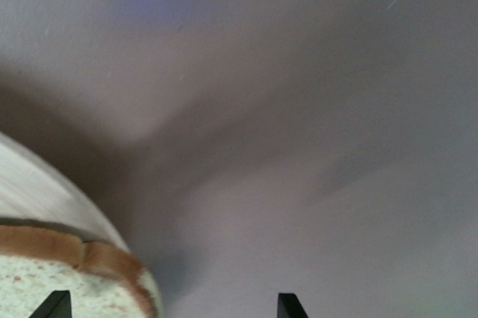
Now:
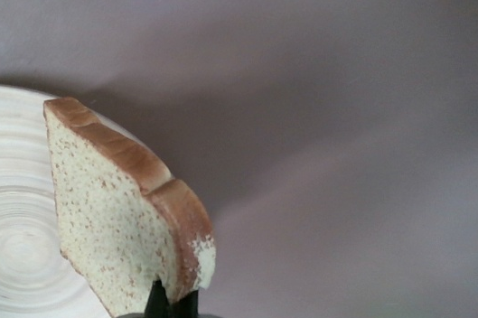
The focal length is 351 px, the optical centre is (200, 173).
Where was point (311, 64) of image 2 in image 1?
out of view
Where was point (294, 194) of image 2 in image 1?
[301, 194]
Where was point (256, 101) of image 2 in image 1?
[225, 52]
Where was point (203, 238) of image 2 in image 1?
moved
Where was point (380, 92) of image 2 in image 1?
[445, 19]
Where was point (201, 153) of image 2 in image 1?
[147, 143]
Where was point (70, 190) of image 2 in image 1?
moved
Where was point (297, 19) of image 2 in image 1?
out of view
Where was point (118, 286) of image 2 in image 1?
moved
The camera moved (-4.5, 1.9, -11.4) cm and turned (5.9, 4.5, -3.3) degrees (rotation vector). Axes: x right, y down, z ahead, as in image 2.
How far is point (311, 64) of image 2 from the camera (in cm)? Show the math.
In image 1: out of view, so can't triangulate
Depth ≈ 28.9 cm
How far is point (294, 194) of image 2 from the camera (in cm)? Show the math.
In image 1: (301, 194)
Lens distortion: small
With the camera's turn undone = (301, 194) rotated by (-5.9, -4.5, 3.3) degrees = (270, 235)
Parallax in y = 235 - 194 = 41 px
Pixels from centre = 235 - 173 = 62 px
Depth = (focal length * move down - pixels from centre * move ahead) / parallax = (351 * 1.9 - 62 * (-11.4)) / 41 = (666.9 - (-706.8)) / 41 = 1373.7 / 41 = 33.5 cm
